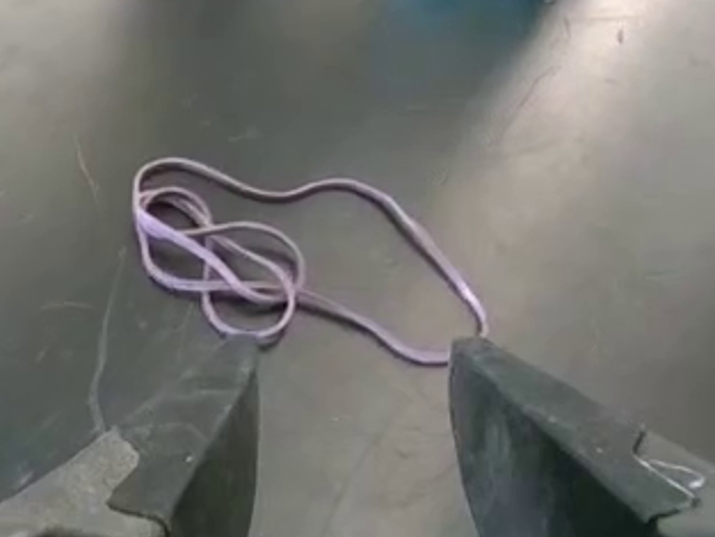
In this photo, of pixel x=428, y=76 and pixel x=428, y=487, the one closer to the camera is pixel x=428, y=487.
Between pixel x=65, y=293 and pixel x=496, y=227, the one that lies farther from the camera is pixel x=496, y=227.
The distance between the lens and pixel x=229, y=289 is 9.9 in.
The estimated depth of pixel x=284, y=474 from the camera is 8.8 in.
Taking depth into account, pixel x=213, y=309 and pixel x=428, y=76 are 6.2 in apart.
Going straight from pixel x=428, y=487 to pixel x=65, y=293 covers 5.2 in.
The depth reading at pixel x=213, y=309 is 9.7 in.
